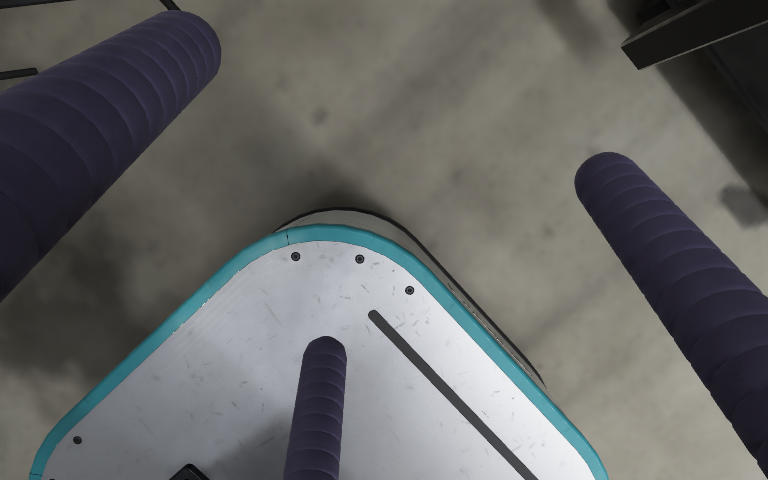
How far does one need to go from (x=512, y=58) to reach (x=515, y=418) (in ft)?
1.54

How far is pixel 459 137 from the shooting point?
2.102ft

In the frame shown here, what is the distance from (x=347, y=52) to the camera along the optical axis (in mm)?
622

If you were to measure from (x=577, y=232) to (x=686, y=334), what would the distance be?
627mm

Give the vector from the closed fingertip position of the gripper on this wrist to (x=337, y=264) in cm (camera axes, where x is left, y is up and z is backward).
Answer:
(4.0, -3.2, -26.5)

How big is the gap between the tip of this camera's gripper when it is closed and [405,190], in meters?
0.52

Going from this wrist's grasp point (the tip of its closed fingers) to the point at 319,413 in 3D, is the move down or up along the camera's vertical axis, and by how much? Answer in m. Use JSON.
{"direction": "down", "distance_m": 0.066}

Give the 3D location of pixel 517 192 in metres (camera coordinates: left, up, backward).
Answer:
(-0.196, 0.070, -0.653)

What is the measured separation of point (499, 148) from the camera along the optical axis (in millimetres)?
643

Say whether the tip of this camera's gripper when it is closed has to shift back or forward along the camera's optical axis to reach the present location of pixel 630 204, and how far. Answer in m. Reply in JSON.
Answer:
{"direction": "back", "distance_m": 0.036}

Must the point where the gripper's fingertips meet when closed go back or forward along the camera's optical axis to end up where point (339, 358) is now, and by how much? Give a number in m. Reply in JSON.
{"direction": "forward", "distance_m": 0.025}

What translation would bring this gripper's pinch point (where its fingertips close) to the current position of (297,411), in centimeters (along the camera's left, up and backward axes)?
(2.6, -6.7, -0.7)

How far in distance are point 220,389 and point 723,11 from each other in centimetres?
55.7

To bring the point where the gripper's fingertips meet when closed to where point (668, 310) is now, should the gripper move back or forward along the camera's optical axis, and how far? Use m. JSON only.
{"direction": "back", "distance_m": 0.055}

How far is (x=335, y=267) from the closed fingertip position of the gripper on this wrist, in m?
0.27

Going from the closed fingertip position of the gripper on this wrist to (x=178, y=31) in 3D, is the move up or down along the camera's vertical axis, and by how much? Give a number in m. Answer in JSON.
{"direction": "up", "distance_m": 0.032}

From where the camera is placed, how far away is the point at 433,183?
65.1cm

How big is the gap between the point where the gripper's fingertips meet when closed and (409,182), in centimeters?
51.7

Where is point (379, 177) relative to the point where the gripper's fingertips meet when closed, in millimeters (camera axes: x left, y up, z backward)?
(4, 81, -509)

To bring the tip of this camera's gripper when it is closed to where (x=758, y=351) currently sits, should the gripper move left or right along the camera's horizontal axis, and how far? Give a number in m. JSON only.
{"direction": "right", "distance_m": 0.061}
